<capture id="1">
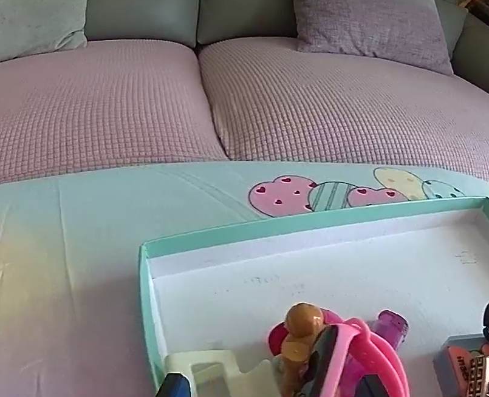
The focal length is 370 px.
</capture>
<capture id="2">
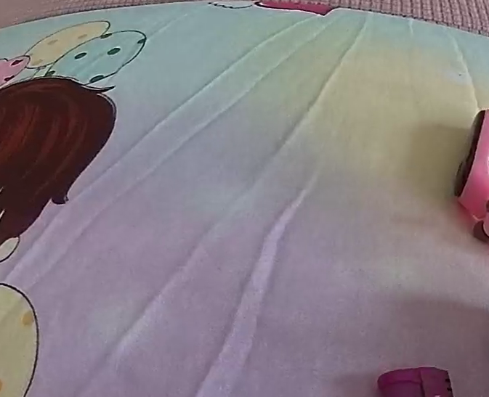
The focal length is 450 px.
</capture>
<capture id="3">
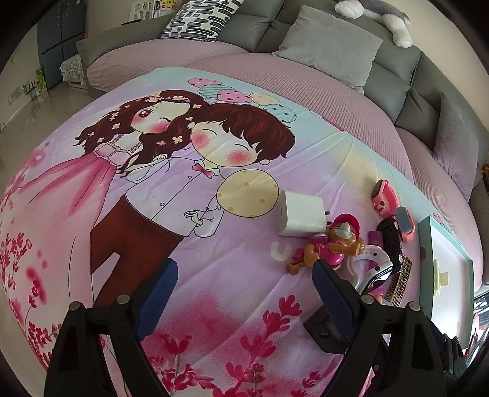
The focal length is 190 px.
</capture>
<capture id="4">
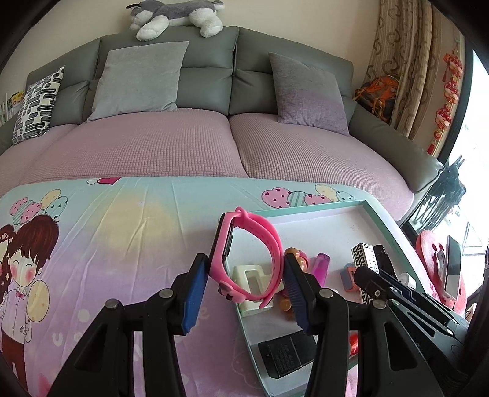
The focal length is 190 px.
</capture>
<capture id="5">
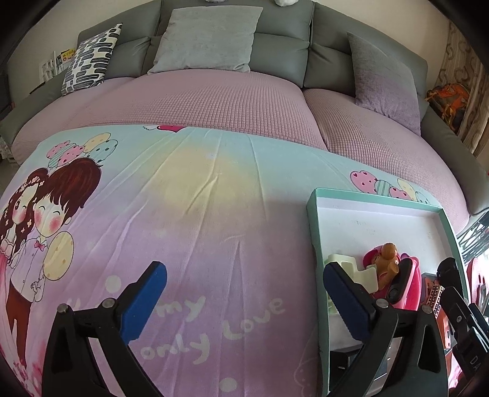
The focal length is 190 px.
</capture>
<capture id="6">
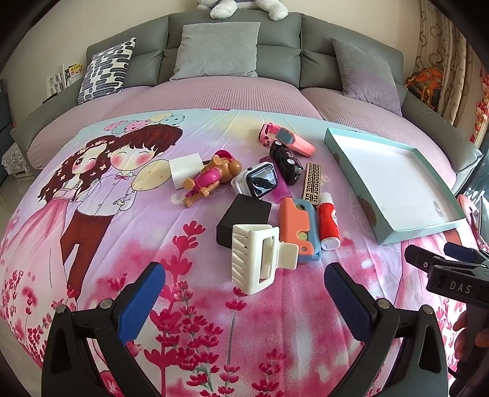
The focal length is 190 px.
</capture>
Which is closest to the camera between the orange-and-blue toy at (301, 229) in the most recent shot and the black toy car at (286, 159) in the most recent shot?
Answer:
the orange-and-blue toy
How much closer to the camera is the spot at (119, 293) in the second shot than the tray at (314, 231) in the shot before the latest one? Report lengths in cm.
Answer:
3.4 centimeters
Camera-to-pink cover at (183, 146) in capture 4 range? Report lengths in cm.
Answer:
approx. 43.3 centimeters
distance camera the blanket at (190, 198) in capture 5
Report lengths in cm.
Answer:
approx. 19.8 centimeters
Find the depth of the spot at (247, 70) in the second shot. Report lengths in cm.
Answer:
approx. 21.0 centimeters
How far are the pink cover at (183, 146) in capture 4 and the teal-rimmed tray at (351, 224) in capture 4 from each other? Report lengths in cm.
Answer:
approx. 41.5 centimeters
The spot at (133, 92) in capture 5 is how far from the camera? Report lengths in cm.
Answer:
approx. 40.6 centimeters
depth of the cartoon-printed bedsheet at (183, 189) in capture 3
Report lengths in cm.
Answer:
approx. 18.4 centimeters
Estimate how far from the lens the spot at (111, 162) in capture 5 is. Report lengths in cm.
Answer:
approx. 21.8 centimeters
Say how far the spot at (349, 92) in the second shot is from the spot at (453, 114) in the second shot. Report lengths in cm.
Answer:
approx. 4.6 centimeters
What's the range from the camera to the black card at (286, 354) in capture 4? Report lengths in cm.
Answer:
approx. 13.2 centimeters
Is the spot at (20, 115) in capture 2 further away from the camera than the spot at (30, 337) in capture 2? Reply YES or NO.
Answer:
YES
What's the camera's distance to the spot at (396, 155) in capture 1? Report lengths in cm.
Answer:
approx. 44.1 centimeters
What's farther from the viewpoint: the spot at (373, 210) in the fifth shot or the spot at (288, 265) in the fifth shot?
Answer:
the spot at (373, 210) in the fifth shot
